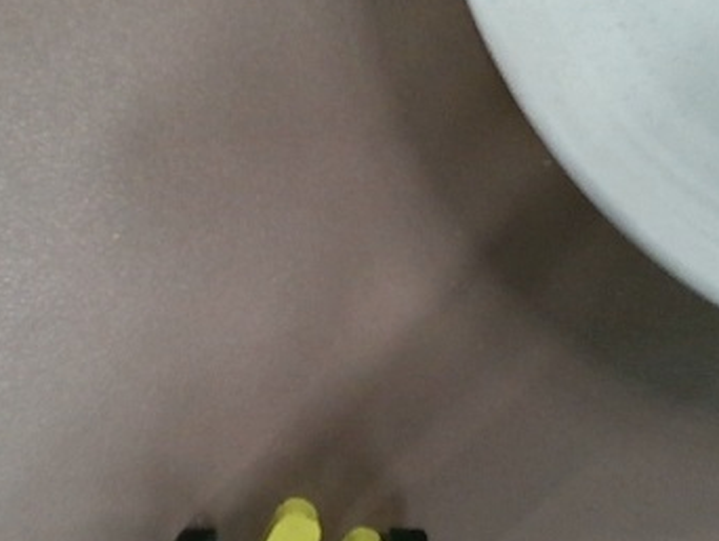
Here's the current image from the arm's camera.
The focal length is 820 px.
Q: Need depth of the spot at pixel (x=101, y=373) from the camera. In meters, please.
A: 0.149 meters.
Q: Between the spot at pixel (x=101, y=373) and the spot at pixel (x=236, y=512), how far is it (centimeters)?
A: 3.7 centimeters.
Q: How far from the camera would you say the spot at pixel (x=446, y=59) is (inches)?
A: 5.8 inches.
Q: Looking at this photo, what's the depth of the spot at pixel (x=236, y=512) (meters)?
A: 0.155 meters.
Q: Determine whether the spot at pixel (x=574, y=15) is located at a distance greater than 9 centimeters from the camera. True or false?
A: True.
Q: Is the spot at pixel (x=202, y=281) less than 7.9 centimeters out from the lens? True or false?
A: False.
